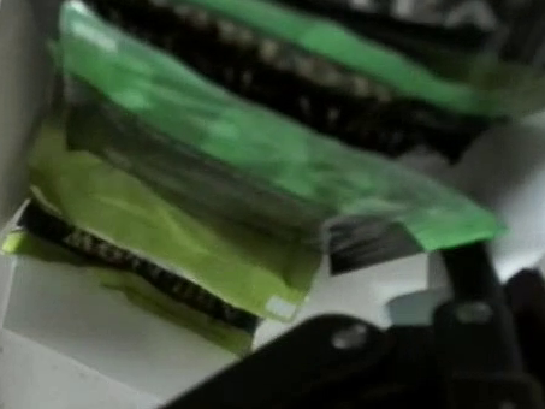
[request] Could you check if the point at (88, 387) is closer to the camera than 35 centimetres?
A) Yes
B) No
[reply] B)
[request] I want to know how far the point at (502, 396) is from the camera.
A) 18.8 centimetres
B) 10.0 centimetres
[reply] B)
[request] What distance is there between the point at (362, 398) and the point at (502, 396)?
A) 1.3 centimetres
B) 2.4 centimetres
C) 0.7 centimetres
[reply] B)
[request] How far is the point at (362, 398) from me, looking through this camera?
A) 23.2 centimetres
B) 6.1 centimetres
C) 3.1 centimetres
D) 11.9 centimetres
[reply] D)
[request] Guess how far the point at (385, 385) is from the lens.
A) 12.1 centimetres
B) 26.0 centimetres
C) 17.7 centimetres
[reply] A)
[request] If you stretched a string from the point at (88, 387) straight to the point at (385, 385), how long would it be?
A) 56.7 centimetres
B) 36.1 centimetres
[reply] B)
